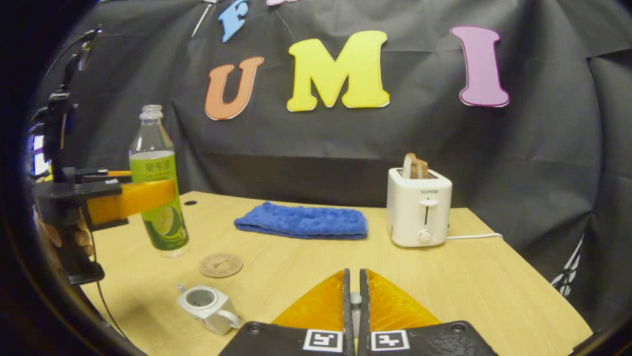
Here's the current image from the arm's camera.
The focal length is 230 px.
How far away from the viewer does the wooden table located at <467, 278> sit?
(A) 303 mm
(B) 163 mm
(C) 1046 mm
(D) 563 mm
(A)
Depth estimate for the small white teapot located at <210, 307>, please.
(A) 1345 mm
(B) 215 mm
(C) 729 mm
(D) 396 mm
(B)
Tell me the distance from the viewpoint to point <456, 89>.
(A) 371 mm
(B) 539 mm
(B)
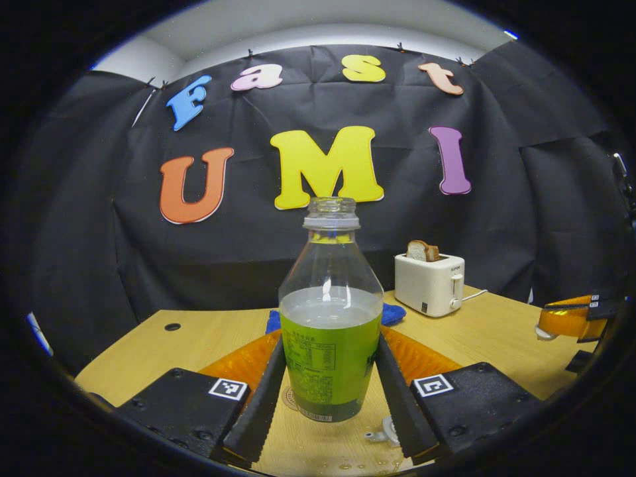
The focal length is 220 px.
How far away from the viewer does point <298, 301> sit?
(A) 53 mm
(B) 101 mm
(B)
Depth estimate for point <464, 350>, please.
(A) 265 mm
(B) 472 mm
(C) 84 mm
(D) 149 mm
(A)
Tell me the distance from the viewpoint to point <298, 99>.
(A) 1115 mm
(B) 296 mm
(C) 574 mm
(C)
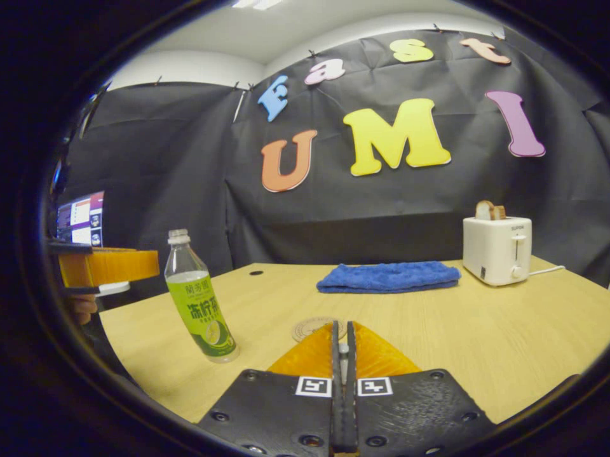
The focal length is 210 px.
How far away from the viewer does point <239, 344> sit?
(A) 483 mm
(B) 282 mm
(B)
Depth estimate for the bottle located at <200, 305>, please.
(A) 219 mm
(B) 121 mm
(A)
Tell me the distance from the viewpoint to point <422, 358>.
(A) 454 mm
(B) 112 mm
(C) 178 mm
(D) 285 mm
(C)
